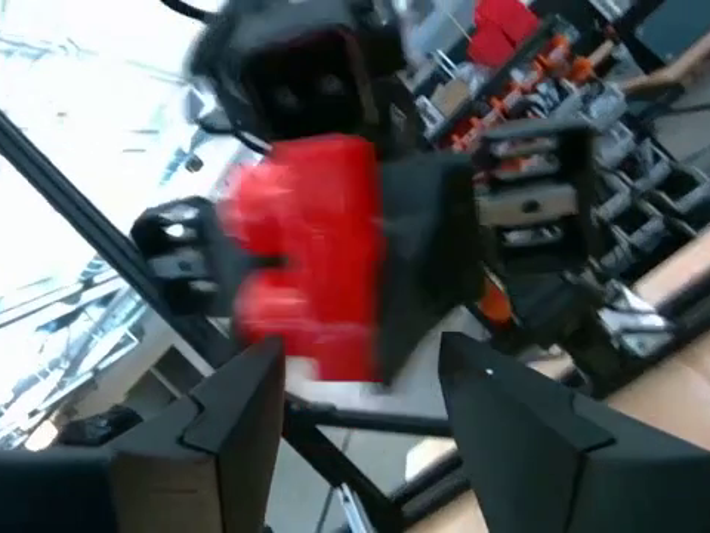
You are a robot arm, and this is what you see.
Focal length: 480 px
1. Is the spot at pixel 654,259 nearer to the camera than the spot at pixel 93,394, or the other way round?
the spot at pixel 654,259
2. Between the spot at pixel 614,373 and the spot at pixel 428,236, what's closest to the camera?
the spot at pixel 428,236
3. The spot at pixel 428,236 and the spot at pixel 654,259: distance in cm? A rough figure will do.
about 224 centimetres
